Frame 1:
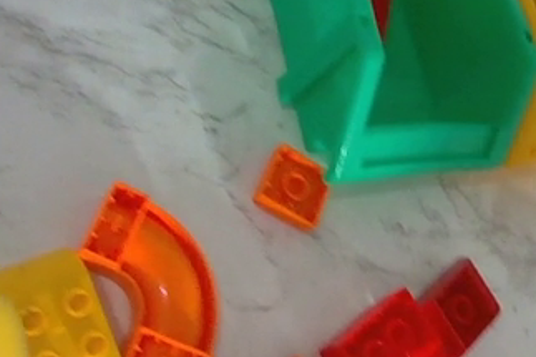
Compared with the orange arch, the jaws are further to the right in the image.
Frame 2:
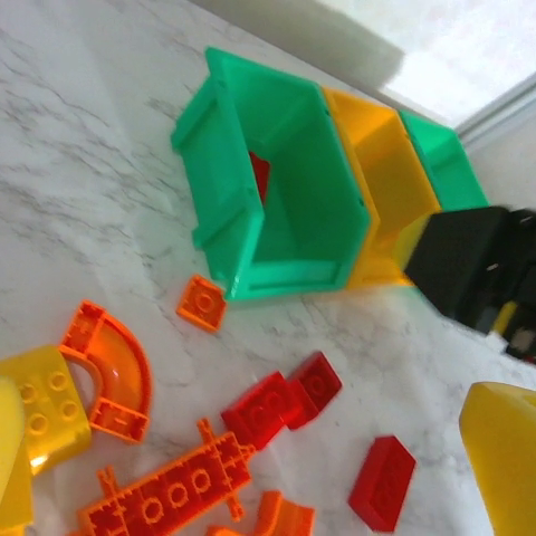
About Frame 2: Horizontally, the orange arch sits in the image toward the left.
